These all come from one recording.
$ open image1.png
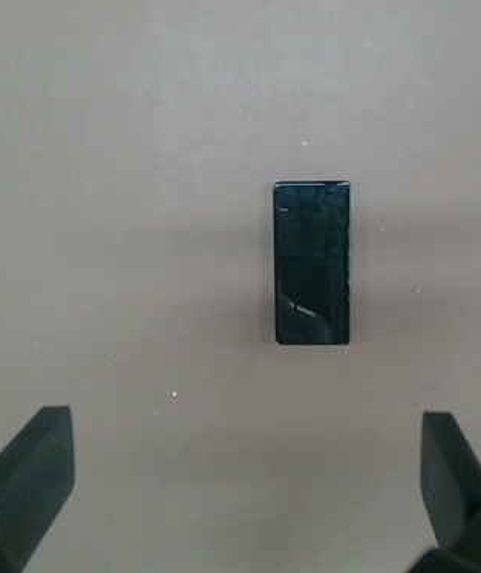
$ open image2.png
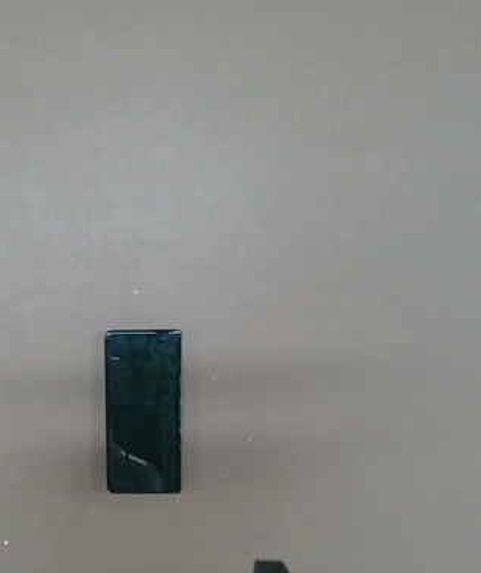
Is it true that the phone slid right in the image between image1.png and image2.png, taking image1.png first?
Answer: no
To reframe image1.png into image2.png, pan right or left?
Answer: right
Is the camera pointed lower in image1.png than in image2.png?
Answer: yes
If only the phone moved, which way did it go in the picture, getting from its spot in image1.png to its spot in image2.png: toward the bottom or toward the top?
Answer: toward the bottom
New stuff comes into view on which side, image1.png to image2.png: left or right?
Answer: right
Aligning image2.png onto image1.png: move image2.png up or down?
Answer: up
